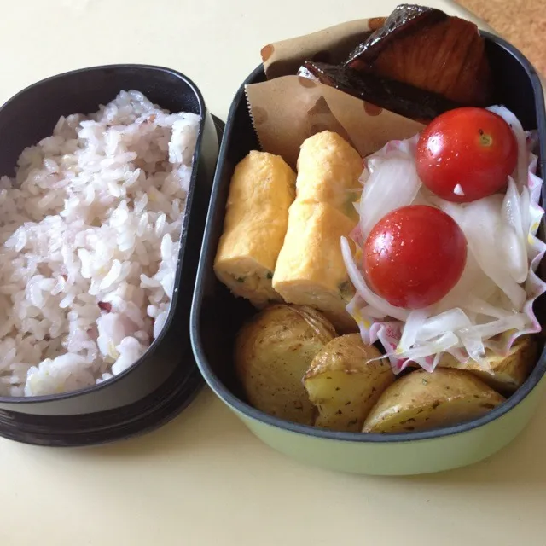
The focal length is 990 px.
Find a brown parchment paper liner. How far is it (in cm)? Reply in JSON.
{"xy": [318, 101], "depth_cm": 33.0}
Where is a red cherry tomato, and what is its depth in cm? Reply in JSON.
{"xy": [415, 256], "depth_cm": 28.0}
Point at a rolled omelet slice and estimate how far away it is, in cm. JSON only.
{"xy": [255, 226], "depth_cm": 30.8}
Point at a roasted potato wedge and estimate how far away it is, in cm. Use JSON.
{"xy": [431, 402], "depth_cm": 27.0}
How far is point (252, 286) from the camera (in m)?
0.314
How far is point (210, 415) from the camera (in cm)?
32.5
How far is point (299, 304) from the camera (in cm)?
30.8
